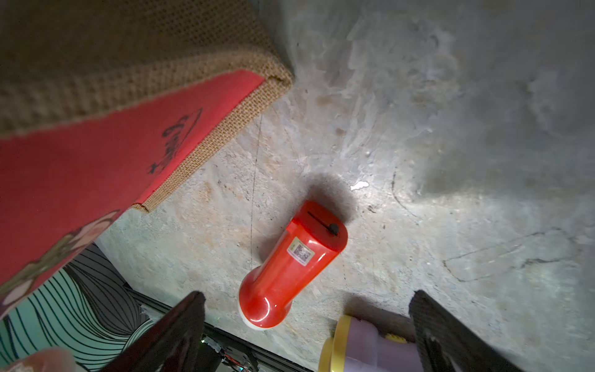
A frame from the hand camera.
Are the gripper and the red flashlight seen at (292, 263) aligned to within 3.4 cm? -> yes
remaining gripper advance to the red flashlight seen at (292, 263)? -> 3.7 cm
